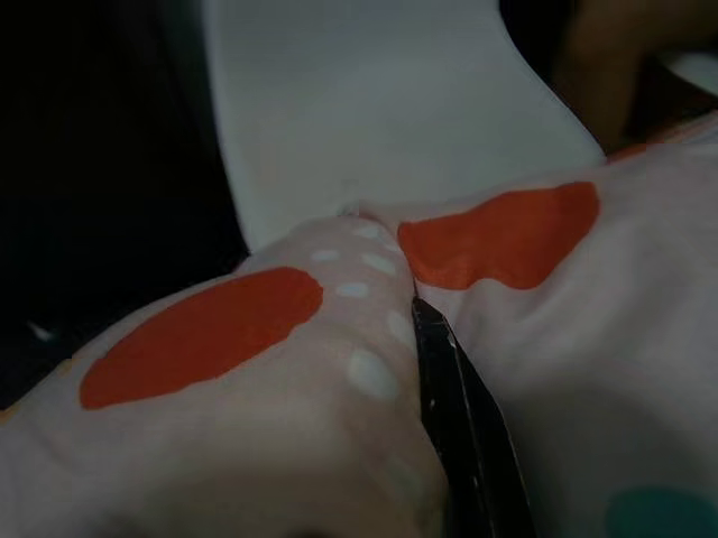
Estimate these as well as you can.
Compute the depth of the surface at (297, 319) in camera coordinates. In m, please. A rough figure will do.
About 0.08 m.
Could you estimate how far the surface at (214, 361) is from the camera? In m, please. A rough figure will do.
About 0.07 m.
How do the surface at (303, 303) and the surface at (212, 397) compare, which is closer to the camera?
The surface at (212, 397).
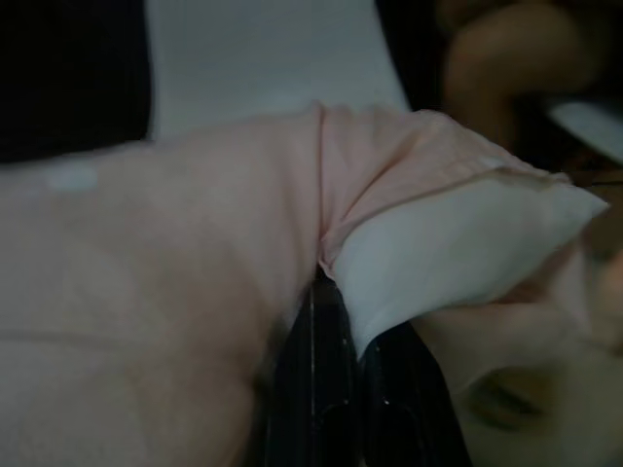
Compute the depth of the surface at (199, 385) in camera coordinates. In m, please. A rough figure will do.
About 0.07 m.
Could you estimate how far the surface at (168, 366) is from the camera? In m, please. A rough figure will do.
About 0.07 m.
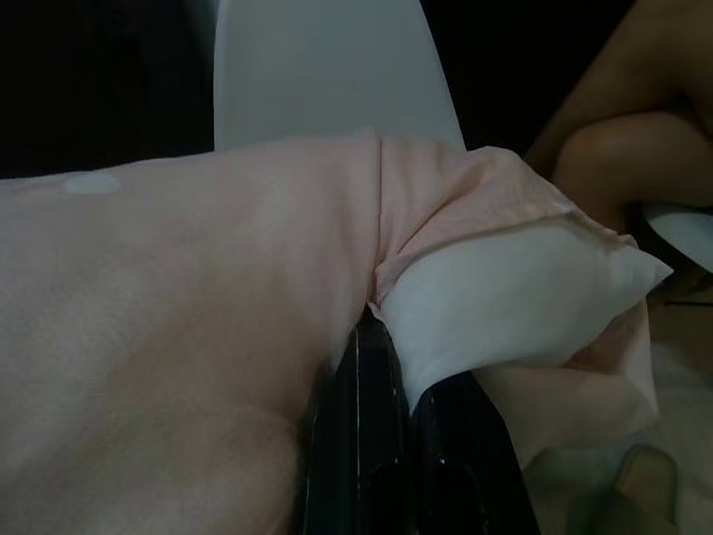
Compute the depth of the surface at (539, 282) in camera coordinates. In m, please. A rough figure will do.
About 0.10 m.
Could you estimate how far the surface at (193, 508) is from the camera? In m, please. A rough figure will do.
About 0.06 m.
